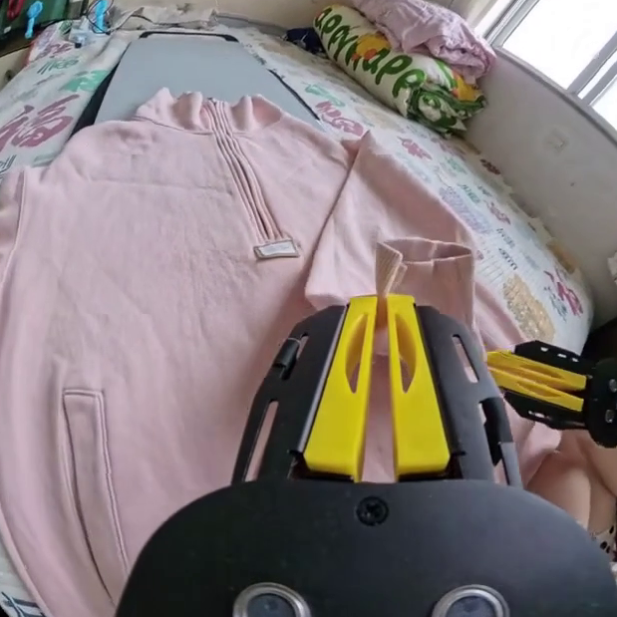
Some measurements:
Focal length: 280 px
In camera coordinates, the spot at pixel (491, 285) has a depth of 69.7 centimeters.
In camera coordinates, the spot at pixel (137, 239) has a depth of 38.2 centimeters.
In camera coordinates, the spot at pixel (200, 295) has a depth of 37.1 centimeters.
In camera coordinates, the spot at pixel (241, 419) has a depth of 30.6 centimeters.
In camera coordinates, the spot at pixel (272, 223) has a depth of 48.1 centimeters.
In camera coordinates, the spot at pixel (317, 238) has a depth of 49.2 centimeters.
